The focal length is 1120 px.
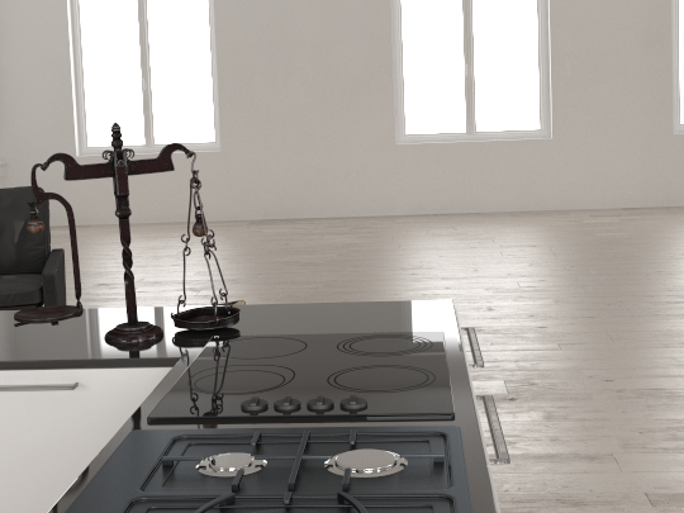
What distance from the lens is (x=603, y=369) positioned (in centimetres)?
565

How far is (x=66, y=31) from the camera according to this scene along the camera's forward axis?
13.0 meters

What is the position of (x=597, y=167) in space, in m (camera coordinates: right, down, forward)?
(2.91, -1.02, 12.85)

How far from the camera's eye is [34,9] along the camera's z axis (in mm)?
12965

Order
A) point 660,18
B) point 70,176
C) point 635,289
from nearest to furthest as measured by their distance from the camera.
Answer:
point 70,176 < point 635,289 < point 660,18

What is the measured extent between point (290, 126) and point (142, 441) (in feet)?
37.4

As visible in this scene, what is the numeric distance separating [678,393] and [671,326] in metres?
1.47

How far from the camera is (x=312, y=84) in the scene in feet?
42.3

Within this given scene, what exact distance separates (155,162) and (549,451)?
2.47m

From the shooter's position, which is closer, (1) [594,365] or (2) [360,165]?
(1) [594,365]

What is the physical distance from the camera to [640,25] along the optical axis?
41.3ft

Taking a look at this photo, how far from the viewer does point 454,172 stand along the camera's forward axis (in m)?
12.9

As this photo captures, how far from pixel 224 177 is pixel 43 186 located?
2196mm

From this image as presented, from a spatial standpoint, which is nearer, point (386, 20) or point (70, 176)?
point (70, 176)

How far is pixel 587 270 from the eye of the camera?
28.4ft

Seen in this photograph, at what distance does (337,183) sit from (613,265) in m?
4.83

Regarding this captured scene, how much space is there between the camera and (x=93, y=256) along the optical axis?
10499mm

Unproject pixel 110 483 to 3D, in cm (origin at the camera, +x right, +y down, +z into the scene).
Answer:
(-32, 31, 155)

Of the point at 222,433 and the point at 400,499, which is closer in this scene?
the point at 400,499

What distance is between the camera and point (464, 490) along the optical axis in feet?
4.84

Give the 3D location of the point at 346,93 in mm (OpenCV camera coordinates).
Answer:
(50, -1894, 12892)

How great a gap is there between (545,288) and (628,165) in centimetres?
535

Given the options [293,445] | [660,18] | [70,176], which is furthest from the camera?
[660,18]
